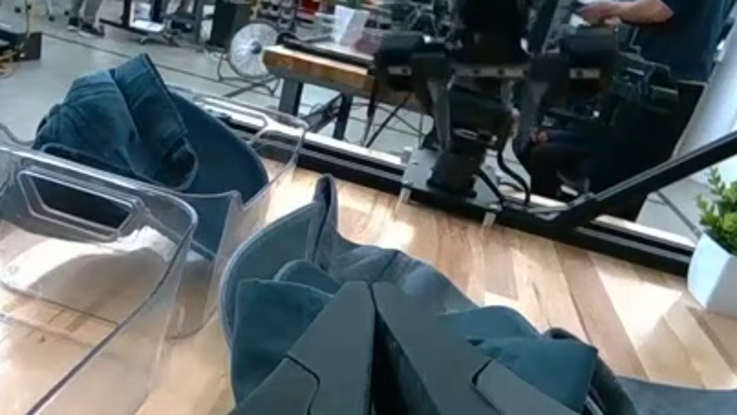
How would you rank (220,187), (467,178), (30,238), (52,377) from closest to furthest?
(52,377) < (30,238) < (220,187) < (467,178)

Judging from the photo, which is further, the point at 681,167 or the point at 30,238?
the point at 681,167

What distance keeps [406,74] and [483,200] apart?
0.306 metres

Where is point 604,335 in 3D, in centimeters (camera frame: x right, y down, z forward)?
(22.6, 12.3, 58.6)

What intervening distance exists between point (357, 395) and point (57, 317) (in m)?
0.368

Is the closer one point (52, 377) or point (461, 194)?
point (52, 377)

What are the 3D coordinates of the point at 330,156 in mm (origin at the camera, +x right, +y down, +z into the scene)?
(-57, -73, 847)

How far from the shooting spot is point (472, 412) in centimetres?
6.3

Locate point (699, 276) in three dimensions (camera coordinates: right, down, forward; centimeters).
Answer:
(40.3, 8.5, 75.1)

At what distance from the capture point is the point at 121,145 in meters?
0.464

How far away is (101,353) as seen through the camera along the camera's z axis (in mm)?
341

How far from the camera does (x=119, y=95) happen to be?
18.66 inches

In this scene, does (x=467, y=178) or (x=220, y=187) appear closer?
(x=220, y=187)

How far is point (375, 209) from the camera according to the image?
75.6 cm

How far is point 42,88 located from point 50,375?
353.3 cm

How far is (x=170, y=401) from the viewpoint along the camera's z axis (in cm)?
33.0

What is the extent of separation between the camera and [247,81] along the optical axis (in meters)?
3.633

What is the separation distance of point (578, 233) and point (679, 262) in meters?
0.133

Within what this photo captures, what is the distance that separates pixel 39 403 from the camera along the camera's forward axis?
0.305m

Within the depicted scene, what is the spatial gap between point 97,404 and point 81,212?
0.144m

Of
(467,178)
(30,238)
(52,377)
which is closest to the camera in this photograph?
(52,377)

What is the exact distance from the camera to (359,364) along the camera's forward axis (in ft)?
0.238

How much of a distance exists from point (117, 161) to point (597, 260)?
59.8 cm
